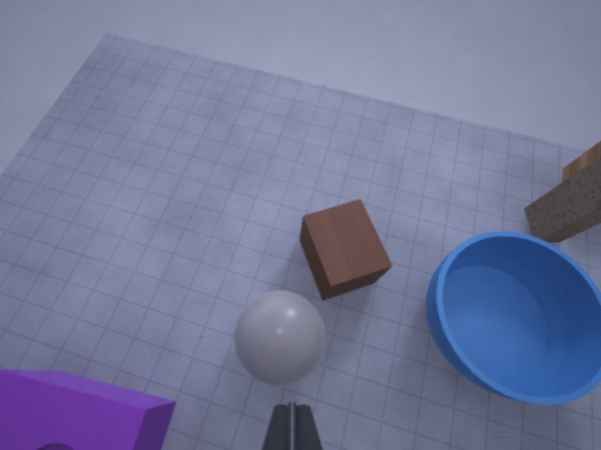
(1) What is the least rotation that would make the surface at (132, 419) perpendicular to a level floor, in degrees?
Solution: 90
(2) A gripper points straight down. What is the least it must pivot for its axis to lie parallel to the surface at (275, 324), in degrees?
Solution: 82
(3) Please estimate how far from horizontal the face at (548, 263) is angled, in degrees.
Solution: 84
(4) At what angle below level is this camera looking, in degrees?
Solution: 65
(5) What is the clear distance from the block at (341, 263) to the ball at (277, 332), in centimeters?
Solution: 1.3
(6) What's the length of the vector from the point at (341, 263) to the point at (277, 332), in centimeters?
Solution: 5.7
